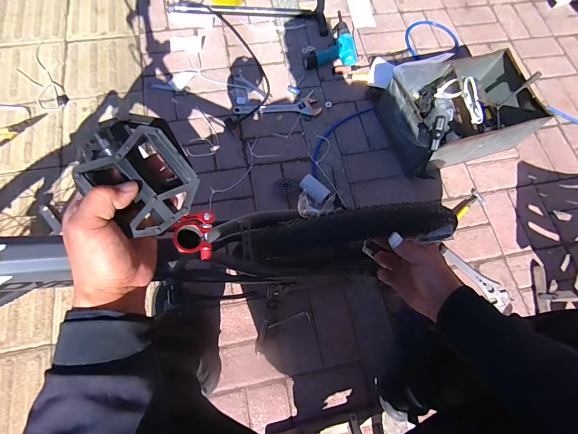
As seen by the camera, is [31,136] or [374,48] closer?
[31,136]

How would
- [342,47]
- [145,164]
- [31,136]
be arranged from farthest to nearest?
[342,47] → [31,136] → [145,164]

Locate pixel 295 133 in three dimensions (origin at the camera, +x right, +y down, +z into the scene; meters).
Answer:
(0.019, -0.271, 1.012)

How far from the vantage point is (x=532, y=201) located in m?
0.995

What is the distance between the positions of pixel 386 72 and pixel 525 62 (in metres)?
0.571

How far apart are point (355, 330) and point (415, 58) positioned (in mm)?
983

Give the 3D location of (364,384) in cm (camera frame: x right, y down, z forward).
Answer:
(18.7, 41.8, 79.0)

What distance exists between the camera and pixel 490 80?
1.048 meters

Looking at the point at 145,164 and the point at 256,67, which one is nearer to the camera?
the point at 145,164

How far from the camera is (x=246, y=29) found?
44.35 inches

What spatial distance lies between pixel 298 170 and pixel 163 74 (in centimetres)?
56.0

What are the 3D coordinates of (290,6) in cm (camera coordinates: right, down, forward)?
(0.3, -79.6, 118.6)

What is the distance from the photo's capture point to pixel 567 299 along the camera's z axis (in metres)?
0.854

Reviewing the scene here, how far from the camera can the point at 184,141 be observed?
95.8 cm

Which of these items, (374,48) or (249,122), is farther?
(374,48)

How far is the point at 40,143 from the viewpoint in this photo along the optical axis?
2.985 ft

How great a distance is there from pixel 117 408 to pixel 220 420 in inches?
7.18

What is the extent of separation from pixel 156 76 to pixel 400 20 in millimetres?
931

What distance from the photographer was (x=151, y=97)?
100.0cm

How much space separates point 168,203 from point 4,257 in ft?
0.579

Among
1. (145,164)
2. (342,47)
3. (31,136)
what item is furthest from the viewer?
(342,47)

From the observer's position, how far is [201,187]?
91.6 centimetres

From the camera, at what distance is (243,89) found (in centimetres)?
104.4
